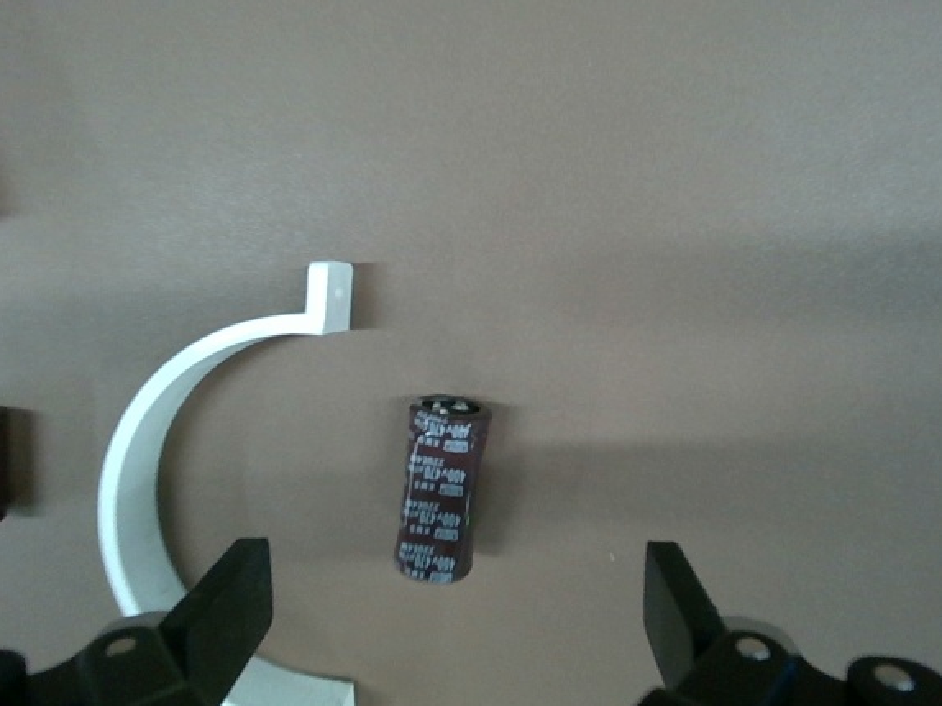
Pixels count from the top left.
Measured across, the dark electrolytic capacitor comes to 24 millimeters.
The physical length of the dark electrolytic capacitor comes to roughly 65 millimeters.
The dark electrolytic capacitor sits 218 millimeters from the camera.
